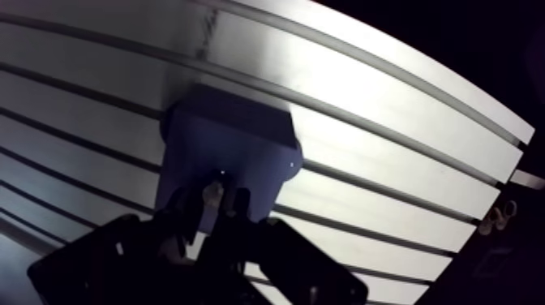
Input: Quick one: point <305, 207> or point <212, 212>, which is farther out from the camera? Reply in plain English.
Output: Point <305, 207> is the more distant one.
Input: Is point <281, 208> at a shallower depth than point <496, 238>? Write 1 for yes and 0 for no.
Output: 1
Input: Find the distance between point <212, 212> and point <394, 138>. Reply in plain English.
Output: Just about 0.166 meters.
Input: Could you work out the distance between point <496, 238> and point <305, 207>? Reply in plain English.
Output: They're about 1.955 meters apart.
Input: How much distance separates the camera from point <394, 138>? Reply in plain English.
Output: Roughly 0.253 meters from the viewpoint.
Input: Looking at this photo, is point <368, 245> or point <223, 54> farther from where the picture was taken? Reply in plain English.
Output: Point <368, 245> lies farther out.
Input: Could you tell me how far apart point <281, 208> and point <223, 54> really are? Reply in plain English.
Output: That's roughly 0.146 meters.
